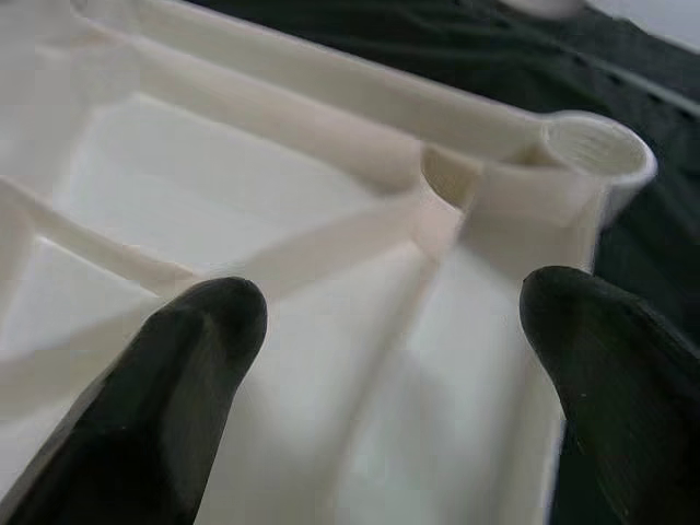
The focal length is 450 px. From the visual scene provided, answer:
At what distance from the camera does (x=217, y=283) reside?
9.0 centimetres

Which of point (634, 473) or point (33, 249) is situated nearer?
point (634, 473)

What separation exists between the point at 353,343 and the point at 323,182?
83 mm

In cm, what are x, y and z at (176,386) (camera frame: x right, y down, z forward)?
(-2.4, 1.7, 6.1)

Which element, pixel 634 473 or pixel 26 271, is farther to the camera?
pixel 26 271

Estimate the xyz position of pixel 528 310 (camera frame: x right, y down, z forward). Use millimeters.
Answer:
(39, 11, 98)

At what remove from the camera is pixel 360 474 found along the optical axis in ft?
0.448

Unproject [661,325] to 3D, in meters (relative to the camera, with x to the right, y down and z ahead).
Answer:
(0.048, 0.010, 0.070)

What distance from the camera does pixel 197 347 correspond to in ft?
0.221

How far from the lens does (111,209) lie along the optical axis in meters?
0.197

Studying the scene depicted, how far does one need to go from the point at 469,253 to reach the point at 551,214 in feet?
0.161

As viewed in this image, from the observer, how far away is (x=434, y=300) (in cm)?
17.6

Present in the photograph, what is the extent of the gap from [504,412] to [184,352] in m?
0.123

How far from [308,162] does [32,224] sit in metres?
0.126

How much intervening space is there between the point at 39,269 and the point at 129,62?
0.427 ft

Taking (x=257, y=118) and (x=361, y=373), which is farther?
(x=257, y=118)

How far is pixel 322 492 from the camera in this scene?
0.434ft

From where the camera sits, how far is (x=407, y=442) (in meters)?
0.145

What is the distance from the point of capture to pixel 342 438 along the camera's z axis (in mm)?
143

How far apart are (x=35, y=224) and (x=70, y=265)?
1.21 inches

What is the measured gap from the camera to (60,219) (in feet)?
0.653

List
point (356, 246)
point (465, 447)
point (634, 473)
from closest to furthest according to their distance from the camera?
point (634, 473) → point (465, 447) → point (356, 246)

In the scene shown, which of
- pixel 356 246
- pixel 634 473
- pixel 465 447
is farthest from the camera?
pixel 356 246
